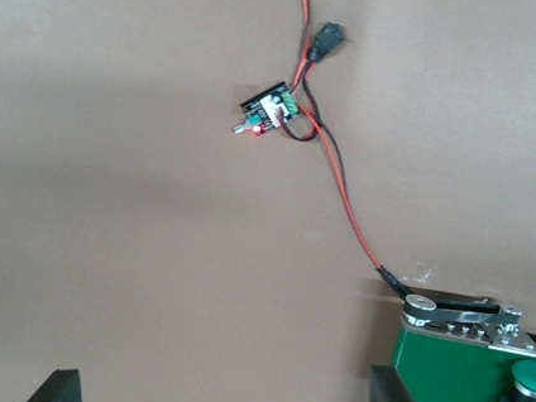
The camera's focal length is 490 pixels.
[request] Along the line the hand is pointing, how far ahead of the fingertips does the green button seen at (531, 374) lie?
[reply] 10.9 inches
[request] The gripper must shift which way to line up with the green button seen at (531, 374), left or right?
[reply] right
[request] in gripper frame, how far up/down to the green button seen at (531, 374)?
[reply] down by 5.1 inches
